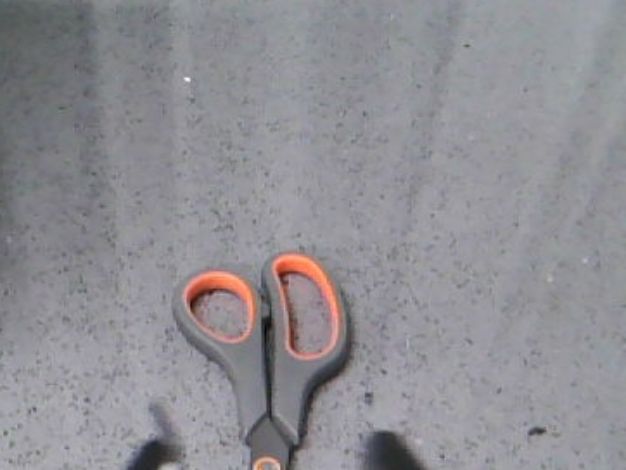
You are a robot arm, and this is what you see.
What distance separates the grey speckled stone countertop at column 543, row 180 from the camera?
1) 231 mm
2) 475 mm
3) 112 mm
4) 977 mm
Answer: 2
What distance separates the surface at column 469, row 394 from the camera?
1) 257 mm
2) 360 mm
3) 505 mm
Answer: 2
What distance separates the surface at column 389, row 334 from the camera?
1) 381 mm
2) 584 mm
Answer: 1
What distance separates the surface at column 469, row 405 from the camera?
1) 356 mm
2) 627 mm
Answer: 1
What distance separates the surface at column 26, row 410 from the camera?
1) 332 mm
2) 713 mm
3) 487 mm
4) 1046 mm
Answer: 1
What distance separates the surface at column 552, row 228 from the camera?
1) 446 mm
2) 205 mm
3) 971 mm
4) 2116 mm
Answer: 1
